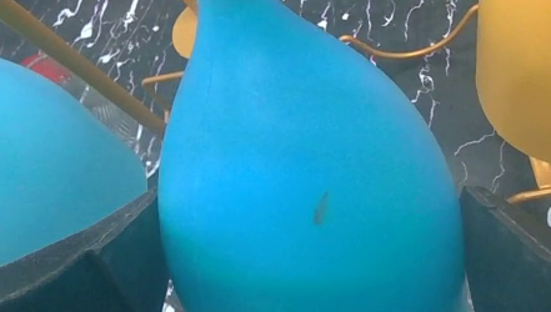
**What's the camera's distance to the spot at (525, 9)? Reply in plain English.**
About 6.0 in.

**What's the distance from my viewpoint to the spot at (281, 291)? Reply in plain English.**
Close to 4.3 in.

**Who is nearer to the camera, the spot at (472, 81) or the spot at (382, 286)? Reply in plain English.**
Closer: the spot at (382, 286)

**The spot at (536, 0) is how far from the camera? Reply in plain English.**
5.8 in from the camera.

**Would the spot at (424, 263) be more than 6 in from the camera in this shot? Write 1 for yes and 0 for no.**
0

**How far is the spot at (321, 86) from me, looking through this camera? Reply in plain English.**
That's 4.0 in.

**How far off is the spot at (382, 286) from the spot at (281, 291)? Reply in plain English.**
The distance is about 0.8 in.

